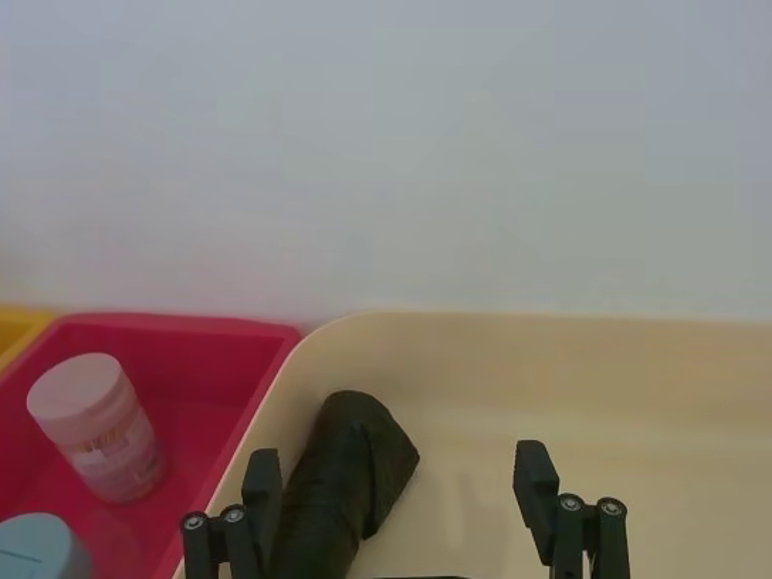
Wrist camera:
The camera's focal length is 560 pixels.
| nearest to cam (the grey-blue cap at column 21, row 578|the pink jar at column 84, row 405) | the grey-blue cap |
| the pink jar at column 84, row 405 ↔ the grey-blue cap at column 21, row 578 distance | 9.6cm |
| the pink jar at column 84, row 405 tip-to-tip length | 8.8cm |
